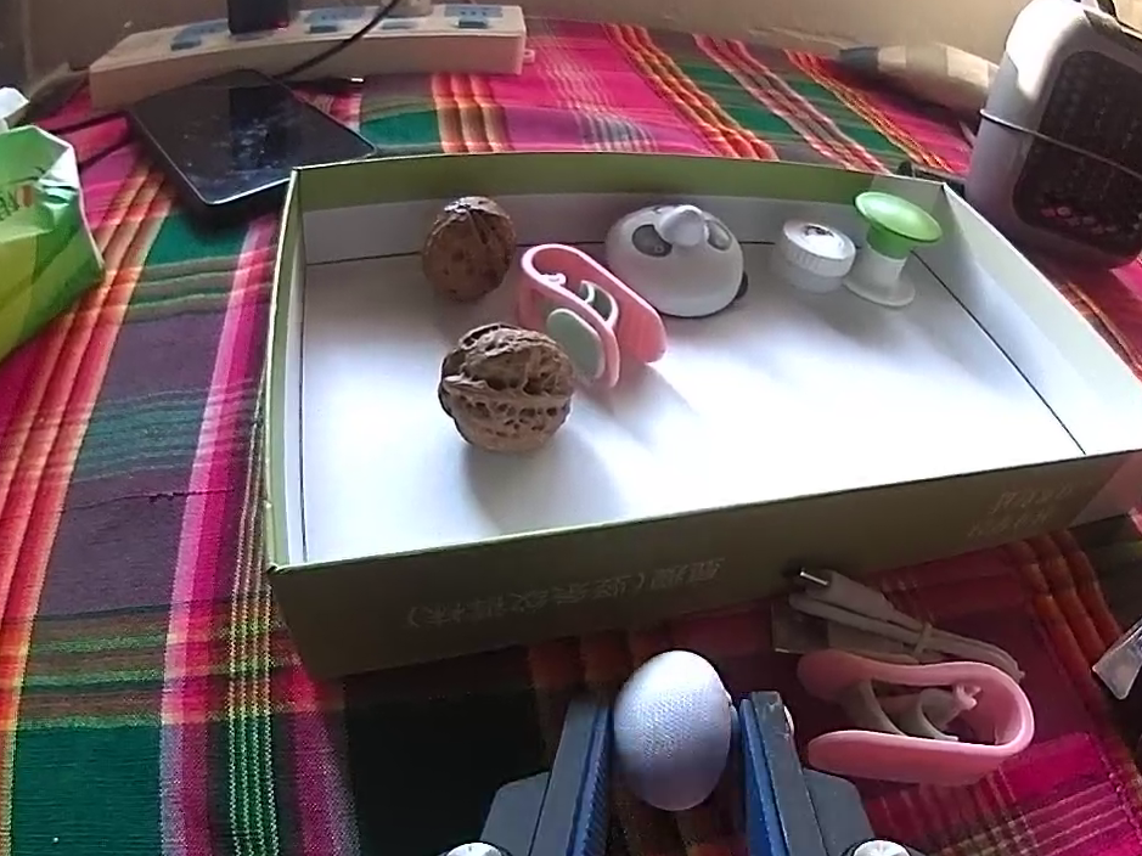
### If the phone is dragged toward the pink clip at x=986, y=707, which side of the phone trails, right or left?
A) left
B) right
A

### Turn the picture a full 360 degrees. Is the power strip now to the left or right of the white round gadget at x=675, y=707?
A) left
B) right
A

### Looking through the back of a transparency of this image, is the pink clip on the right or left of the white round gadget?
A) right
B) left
B

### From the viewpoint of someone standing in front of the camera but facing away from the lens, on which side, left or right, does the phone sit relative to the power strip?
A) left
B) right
A

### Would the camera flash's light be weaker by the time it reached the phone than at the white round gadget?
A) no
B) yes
B

